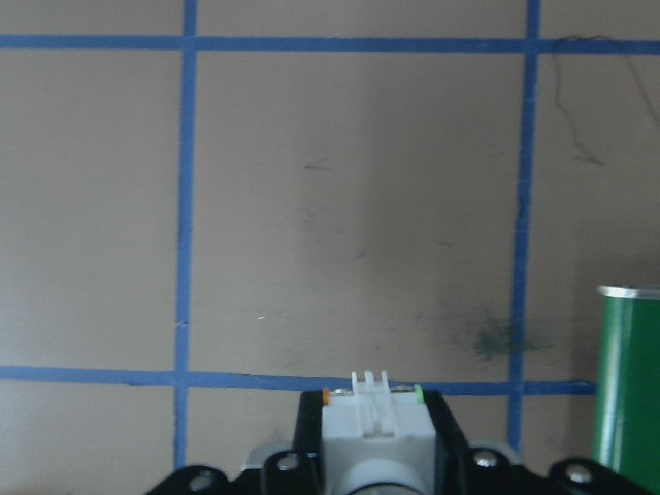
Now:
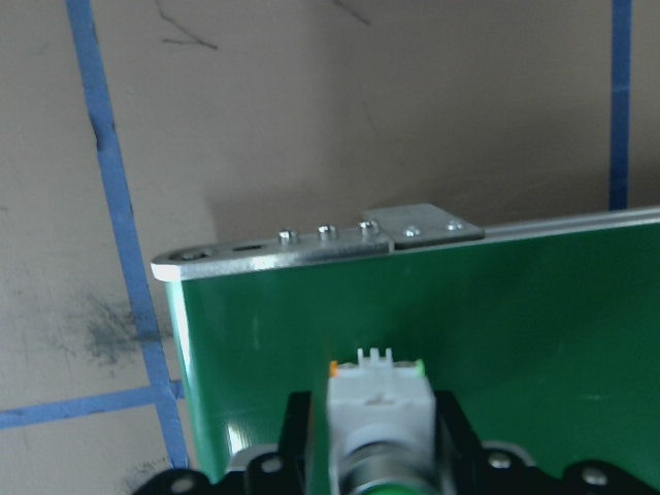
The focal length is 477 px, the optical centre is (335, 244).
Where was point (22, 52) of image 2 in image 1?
[486, 153]
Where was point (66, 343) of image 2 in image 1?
[462, 341]
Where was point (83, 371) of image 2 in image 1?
[467, 362]
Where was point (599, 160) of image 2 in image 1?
out of view
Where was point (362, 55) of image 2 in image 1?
out of view
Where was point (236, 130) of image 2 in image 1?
[605, 217]
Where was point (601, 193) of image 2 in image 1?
out of view
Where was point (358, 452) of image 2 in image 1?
moved
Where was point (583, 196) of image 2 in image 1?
out of view
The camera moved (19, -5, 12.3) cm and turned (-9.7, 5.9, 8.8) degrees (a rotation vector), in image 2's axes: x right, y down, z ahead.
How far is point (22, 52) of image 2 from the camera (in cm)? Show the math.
Same point in image 1: (486, 153)
Lens distortion: small
Corrected for the turn = (486, 153) rotated by (9.7, -5.9, -8.8) degrees = (418, 50)
Shift in x = 418 - 22 = 396 px
Pixels from centre = 418 - 335 = 83 px
Depth = (focal length * move right - pixels from centre * move ahead) / shift = (477 * 19 - 83 * 12.3) / 396 = (9063 - 1020.9) / 396 = 8042.1 / 396 = 20.3 cm
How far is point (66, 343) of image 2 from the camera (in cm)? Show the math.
Same point in image 1: (462, 341)
Lens distortion: small
Corrected for the turn = (462, 341) rotated by (9.7, -5.9, -8.8) degrees = (416, 242)
Shift in x = 416 - 66 = 350 px
Pixels from centre = 416 - 335 = 81 px
Depth = (focal length * move right - pixels from centre * move ahead) / shift = (477 * 19 - 81 * 12.3) / 350 = (9063 - 996.3) / 350 = 8066.7 / 350 = 23.0 cm
